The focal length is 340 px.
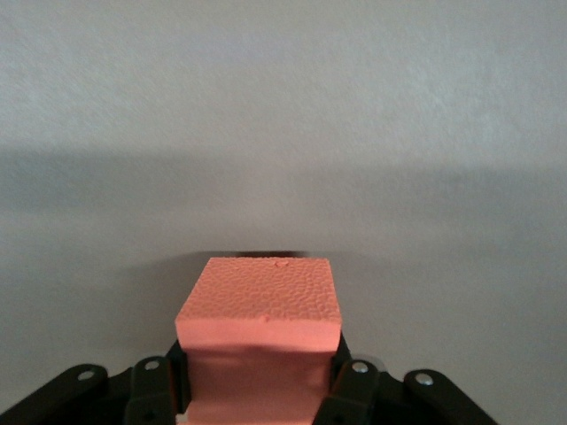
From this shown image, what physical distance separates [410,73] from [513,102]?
0.061 meters

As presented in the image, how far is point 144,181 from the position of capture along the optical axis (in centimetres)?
18.1

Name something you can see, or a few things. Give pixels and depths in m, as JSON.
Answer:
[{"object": "orange cube", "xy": [259, 305], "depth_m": 0.125}]

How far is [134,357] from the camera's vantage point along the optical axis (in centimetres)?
20.3

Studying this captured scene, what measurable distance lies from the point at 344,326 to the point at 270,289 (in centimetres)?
9.1

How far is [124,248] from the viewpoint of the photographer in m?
0.188

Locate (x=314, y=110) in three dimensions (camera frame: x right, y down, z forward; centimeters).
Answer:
(1.5, -5.5, 17.9)

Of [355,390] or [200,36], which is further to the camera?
[200,36]

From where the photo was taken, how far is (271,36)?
17.0 cm

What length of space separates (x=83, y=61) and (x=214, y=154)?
0.076 meters

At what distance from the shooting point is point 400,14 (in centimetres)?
17.1

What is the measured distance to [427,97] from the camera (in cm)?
18.2

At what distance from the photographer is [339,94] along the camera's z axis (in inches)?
7.01

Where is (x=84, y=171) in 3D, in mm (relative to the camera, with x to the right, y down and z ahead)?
(-105, -23, 177)

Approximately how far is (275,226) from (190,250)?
1.91 inches

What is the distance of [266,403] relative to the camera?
12.7cm

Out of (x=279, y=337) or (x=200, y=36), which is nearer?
(x=279, y=337)

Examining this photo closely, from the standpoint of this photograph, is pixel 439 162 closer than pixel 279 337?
No
